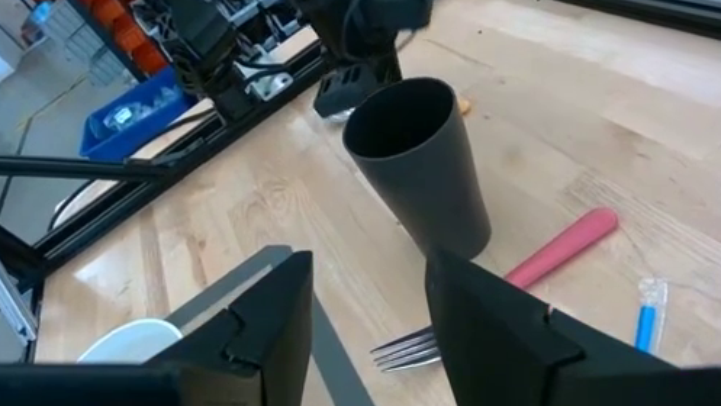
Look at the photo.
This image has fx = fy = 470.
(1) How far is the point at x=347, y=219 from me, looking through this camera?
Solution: About 17.8 inches.
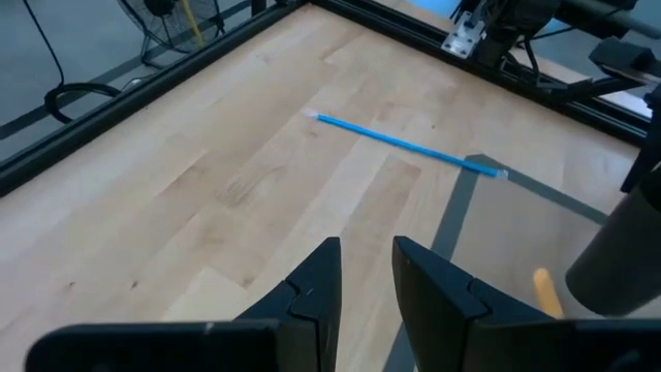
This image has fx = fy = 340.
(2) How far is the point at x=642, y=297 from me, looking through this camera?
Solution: About 10.9 inches.
